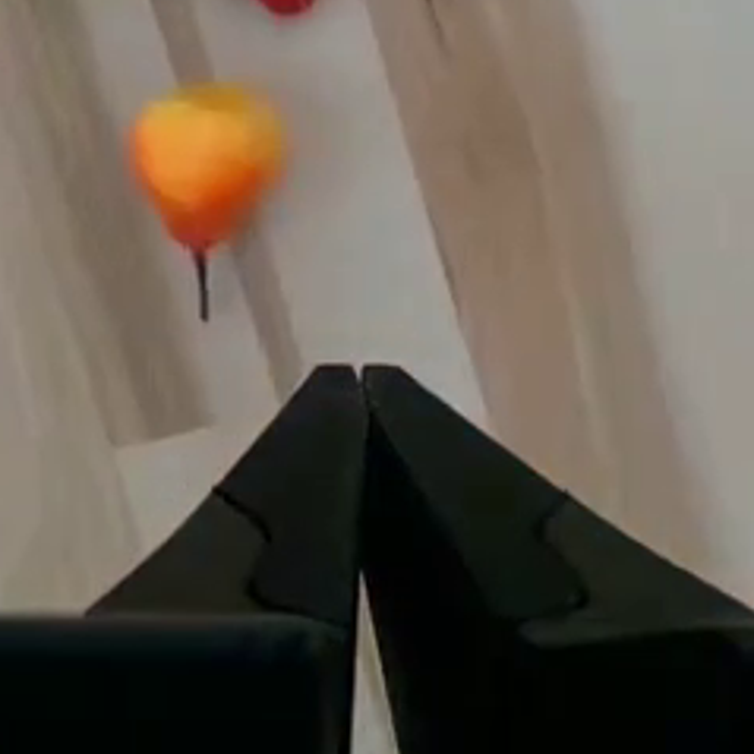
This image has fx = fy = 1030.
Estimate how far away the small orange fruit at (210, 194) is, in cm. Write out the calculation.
Physical size: about 2.7 cm
Opposite edges: (163, 216), (283, 161)
Size in pixels = sqrt((283 - 163)^2 + (216 - 161)^2) = 132 px
Depth = focal length * physical size / size in pixels = 1030 * 2.7 / 132 = 21.1 cm
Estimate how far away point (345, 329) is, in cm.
22.6
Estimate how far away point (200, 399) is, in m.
0.237
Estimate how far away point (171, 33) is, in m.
0.225
